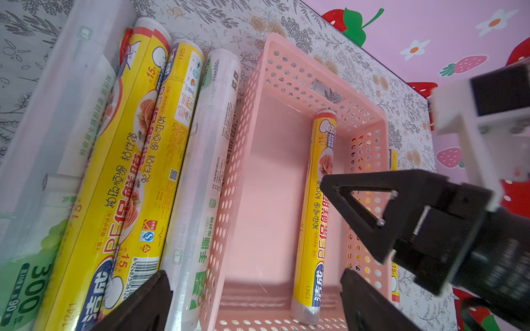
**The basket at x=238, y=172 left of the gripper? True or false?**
true

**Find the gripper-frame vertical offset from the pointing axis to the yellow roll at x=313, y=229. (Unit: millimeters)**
down by 105 mm

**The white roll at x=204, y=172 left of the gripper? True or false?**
true

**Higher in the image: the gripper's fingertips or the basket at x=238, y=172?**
the basket at x=238, y=172

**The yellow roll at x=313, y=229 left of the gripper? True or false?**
false

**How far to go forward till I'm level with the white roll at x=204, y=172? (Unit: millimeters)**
around 118 mm

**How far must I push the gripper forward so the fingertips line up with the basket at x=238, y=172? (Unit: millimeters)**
around 106 mm

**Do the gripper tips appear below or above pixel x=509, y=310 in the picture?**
above

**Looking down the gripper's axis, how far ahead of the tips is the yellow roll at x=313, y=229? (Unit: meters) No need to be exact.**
around 0.14 m

